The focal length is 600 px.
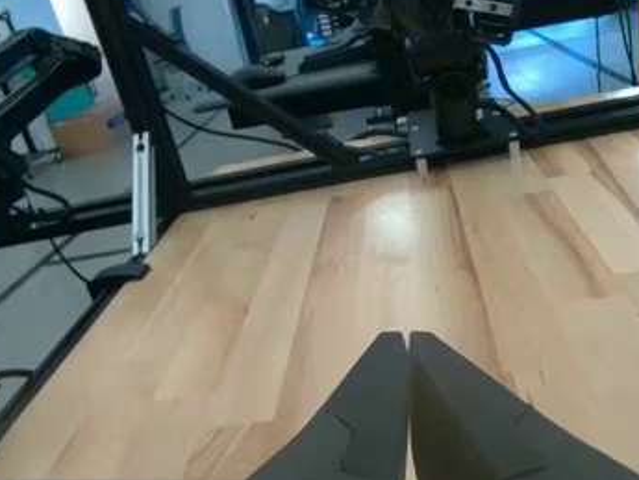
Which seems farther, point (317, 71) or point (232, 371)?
point (317, 71)

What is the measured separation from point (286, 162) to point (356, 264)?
311 mm

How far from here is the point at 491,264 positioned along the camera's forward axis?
0.47 m

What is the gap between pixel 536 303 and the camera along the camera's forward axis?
403mm

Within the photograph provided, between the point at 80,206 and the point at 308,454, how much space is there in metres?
0.84

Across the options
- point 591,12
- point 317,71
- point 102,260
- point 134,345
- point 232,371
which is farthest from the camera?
point 317,71

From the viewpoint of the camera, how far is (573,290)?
1.329 ft

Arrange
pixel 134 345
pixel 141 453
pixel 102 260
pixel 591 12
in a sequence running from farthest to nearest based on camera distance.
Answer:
pixel 591 12, pixel 102 260, pixel 134 345, pixel 141 453

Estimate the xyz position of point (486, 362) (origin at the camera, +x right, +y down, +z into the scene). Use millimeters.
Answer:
(102, 75, 360)

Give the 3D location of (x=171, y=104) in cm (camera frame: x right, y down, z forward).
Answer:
(-18.8, -17.3, 78.3)

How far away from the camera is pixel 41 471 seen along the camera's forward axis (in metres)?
0.37

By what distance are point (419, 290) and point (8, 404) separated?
0.31 meters

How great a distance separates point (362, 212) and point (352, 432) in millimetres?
569

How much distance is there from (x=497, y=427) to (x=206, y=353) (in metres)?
0.40

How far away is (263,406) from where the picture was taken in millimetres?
376

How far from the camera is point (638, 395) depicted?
304 millimetres

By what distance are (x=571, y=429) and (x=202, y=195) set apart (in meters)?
0.56

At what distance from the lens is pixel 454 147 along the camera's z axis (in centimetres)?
68.8

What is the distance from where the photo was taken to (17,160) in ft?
2.66

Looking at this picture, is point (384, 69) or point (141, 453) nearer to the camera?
point (141, 453)

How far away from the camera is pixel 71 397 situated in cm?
44.3

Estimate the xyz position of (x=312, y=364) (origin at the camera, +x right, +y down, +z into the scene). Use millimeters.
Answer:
(-4, 84, 405)

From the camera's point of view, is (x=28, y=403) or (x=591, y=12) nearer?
(x=28, y=403)
